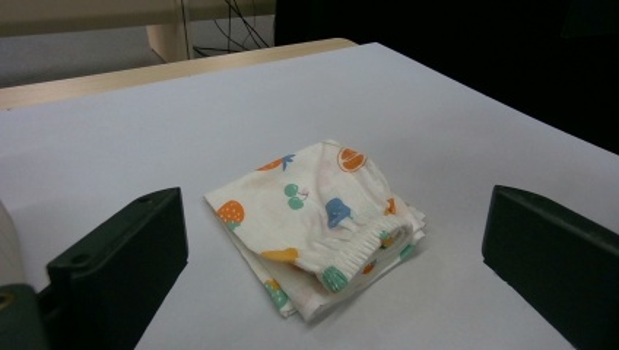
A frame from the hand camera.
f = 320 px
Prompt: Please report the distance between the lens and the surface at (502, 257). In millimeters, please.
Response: The distance between the lens and the surface at (502, 257) is 79 mm.

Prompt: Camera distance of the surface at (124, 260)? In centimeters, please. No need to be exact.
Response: Measured from the camera, the surface at (124, 260) is 6 cm away.

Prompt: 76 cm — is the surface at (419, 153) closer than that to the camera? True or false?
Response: true

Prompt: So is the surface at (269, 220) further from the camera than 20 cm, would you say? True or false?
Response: true

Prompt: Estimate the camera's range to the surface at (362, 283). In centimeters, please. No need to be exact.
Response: The distance from the camera to the surface at (362, 283) is 24 cm.

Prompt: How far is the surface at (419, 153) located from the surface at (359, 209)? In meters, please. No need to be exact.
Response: The vector from the surface at (419, 153) to the surface at (359, 209) has a length of 0.16 m.

